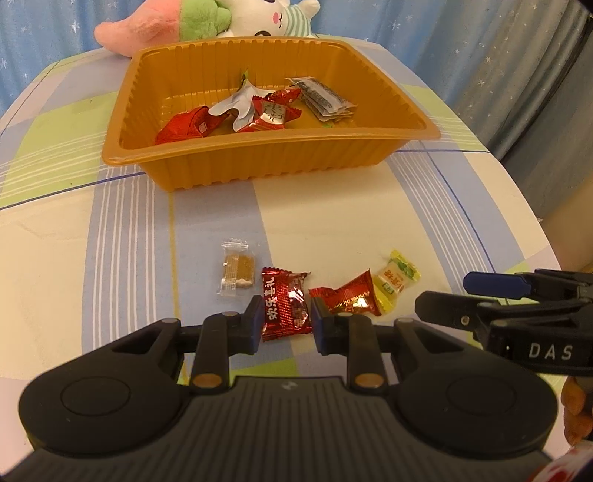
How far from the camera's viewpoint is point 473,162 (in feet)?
1.05

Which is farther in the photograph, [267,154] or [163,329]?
[267,154]

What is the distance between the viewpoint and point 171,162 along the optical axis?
171 mm

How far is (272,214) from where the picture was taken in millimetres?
223

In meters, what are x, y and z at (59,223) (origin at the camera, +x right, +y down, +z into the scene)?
(-0.206, -0.011, 0.184)

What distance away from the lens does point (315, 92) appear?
28.7 cm

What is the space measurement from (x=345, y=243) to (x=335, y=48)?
269 mm

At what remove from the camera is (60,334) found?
14.0cm

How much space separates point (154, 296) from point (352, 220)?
169mm

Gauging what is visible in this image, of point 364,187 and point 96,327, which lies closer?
point 96,327

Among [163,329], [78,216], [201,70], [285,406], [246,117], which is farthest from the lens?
[201,70]

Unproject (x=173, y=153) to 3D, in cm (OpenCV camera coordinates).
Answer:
(-6.9, -4.9, 15.0)

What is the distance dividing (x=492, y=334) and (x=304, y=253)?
5.64 inches

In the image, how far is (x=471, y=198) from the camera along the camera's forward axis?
279mm

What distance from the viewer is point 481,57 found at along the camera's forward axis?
699 mm

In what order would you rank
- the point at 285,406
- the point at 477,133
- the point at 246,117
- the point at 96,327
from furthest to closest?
the point at 477,133 → the point at 246,117 → the point at 96,327 → the point at 285,406

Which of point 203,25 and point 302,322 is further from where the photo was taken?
point 203,25

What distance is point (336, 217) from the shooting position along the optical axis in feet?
0.76

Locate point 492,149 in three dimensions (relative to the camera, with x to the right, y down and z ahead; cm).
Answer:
(97.2, -41.2, 101.6)

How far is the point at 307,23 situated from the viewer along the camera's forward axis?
375 millimetres

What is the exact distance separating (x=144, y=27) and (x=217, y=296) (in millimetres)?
333

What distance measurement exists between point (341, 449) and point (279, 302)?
0.13 metres

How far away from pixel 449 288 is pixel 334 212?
124 millimetres
